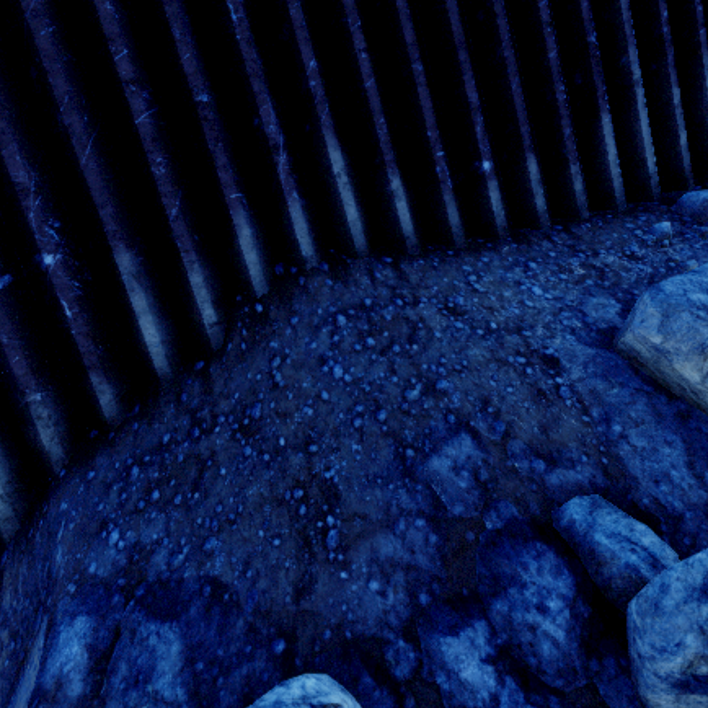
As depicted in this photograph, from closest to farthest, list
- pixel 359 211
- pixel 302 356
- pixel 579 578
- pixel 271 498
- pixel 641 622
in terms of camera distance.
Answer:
pixel 641 622, pixel 579 578, pixel 271 498, pixel 302 356, pixel 359 211

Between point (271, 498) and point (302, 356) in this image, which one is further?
point (302, 356)

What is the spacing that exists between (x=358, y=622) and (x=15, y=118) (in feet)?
14.9

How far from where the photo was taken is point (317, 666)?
281cm

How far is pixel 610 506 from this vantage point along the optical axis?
2.98 m

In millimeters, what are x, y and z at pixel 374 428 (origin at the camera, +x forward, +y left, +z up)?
(3791, -162, -560)

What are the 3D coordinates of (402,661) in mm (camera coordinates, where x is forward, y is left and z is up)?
(2714, -269, -1709)

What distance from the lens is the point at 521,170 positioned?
548 centimetres

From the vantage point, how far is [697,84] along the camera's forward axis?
5.99 meters

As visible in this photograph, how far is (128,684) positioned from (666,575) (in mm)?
3082

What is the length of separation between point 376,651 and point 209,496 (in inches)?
65.7

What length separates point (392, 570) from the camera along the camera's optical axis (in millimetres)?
3078

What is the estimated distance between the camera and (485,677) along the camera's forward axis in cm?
255

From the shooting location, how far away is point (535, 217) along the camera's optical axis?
5.49m

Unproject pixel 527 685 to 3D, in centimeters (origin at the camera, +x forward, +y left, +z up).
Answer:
(248, -91, -173)

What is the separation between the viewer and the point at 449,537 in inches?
123

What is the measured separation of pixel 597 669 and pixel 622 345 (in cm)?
220

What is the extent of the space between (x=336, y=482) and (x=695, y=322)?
2443mm

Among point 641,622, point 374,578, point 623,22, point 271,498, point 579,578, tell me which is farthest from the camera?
point 623,22

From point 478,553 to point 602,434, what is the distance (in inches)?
48.2

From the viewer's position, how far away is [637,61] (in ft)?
18.8

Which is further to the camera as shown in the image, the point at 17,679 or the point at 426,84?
the point at 426,84

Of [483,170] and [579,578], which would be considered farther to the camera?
[483,170]
